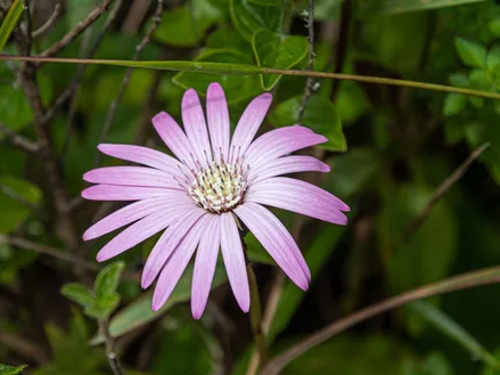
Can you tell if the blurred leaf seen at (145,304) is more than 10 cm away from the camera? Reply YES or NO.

YES

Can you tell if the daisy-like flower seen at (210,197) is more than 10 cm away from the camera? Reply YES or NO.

YES

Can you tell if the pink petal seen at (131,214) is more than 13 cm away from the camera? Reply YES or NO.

YES

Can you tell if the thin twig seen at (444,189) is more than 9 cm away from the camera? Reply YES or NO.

YES

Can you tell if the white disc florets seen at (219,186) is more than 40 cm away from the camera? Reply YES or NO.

NO

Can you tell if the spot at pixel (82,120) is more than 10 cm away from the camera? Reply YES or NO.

YES

